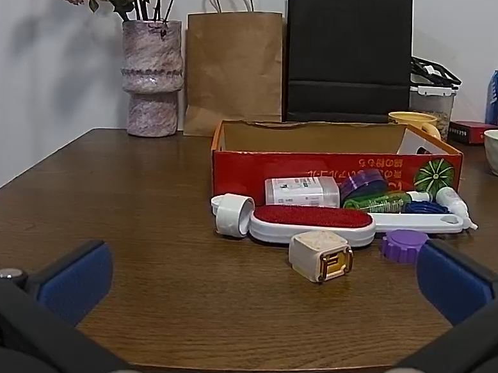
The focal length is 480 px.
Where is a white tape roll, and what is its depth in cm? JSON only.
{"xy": [231, 208], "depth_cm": 48.5}
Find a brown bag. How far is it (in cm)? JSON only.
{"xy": [235, 50], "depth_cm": 99.2}
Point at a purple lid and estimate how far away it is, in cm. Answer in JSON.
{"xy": [402, 246], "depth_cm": 45.0}
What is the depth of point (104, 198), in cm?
60.2
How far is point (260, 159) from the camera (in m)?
0.585
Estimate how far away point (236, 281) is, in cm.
41.0
